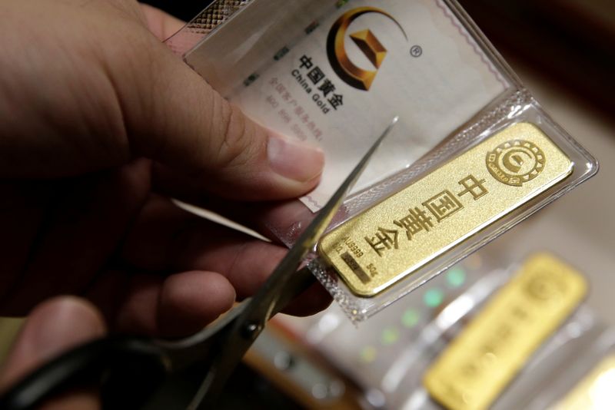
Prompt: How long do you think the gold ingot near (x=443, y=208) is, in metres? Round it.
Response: 0.04

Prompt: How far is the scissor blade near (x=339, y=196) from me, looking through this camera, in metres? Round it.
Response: 0.15

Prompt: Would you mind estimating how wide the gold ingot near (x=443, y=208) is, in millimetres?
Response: 13

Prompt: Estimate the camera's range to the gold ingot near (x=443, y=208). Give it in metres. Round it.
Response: 0.15

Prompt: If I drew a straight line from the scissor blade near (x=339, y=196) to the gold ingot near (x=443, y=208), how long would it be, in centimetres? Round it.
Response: 2

